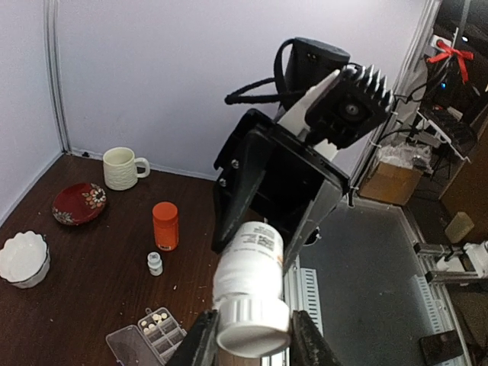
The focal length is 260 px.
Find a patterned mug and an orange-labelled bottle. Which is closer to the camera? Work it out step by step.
Patterned mug: pixel (120, 174), depth ≈ 62.4 cm
Orange-labelled bottle: pixel (165, 211), depth ≈ 49.5 cm
Depths: 49.5 < 62.4
Closer: orange-labelled bottle
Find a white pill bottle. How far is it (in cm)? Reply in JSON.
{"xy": [248, 278], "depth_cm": 10.4}
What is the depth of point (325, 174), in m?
0.18
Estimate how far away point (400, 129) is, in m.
0.66
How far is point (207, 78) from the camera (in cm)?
63.3
